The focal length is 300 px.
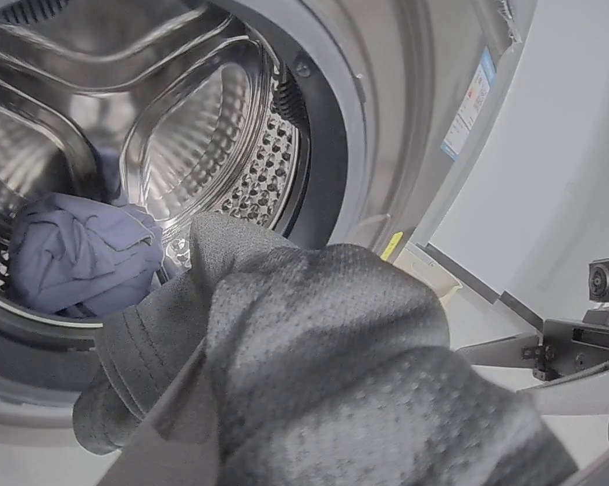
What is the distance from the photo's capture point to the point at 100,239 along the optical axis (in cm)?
29.1

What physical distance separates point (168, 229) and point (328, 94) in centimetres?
41.5

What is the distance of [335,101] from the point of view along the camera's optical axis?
164mm

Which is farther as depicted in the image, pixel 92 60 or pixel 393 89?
pixel 92 60

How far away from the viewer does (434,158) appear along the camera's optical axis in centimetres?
28.4

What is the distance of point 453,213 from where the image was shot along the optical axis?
2093mm

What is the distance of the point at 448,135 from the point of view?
276 millimetres

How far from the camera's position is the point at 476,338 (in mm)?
1525

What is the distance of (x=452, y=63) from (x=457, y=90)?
36 millimetres

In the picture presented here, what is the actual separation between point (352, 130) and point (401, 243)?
0.202m

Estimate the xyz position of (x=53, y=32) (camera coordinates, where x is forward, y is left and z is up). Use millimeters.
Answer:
(211, 281, 228)

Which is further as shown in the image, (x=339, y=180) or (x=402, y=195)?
(x=402, y=195)

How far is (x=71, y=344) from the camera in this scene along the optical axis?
0.225 meters

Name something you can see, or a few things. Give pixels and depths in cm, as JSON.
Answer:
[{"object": "drum", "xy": [152, 74], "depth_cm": 30.8}]

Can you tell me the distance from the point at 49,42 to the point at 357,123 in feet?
1.162

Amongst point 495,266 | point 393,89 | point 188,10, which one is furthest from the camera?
point 495,266

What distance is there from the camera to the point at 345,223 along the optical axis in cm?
24.9

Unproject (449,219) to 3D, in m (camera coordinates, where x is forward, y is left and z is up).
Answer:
(2.121, -1.036, 0.136)
